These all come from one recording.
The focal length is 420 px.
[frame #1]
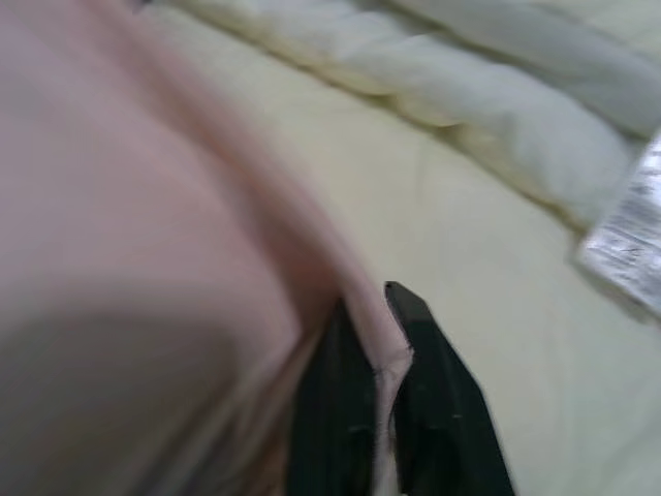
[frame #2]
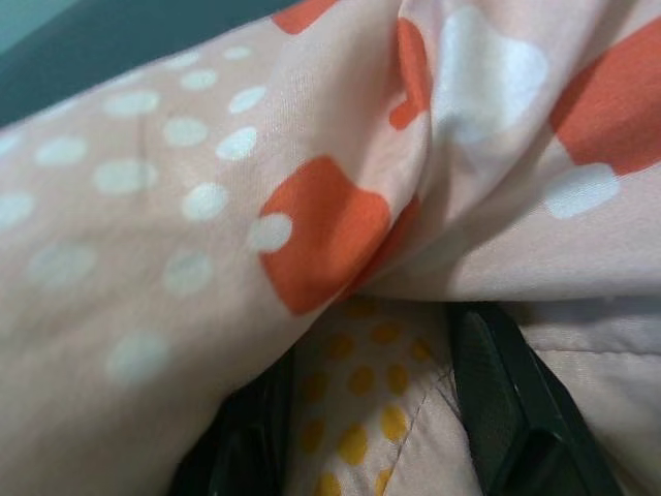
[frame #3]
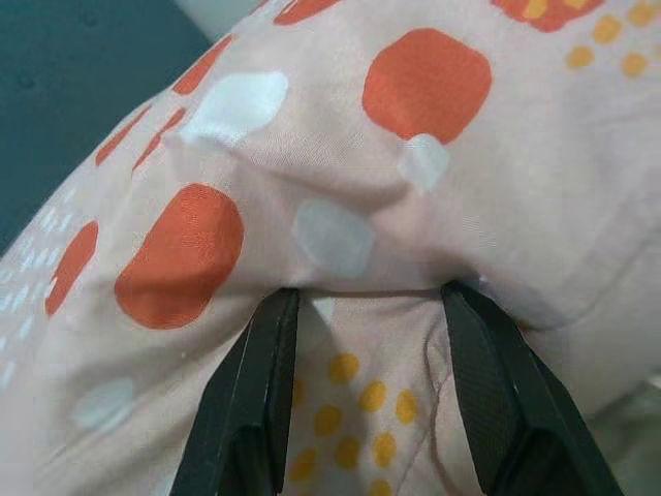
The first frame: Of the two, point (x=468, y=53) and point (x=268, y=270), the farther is point (x=468, y=53).
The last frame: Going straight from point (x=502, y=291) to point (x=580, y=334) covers 0.018 meters.
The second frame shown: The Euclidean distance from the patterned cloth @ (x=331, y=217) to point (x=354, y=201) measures 0.006 meters.
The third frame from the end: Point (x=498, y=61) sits 0.194 meters from the camera.
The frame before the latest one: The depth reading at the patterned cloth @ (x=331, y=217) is 0.066 meters.
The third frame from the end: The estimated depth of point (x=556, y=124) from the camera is 0.187 meters.
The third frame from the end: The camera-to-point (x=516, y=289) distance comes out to 0.174 meters.
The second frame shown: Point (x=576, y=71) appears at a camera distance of 0.071 meters.
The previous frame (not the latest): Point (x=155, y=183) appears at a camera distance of 0.068 meters.
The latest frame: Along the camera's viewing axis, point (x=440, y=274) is 0.101 meters out.
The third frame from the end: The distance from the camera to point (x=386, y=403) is 0.072 meters.
